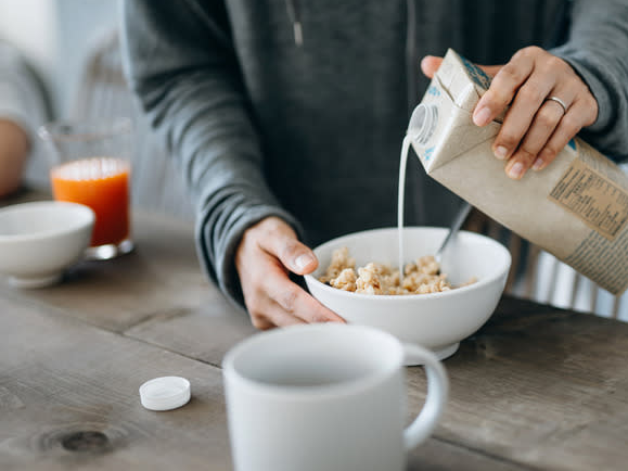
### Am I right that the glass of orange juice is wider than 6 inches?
nope

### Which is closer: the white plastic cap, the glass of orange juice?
the white plastic cap

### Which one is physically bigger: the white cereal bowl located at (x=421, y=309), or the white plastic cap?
the white cereal bowl

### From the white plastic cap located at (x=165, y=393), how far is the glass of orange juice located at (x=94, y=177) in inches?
15.6 inches

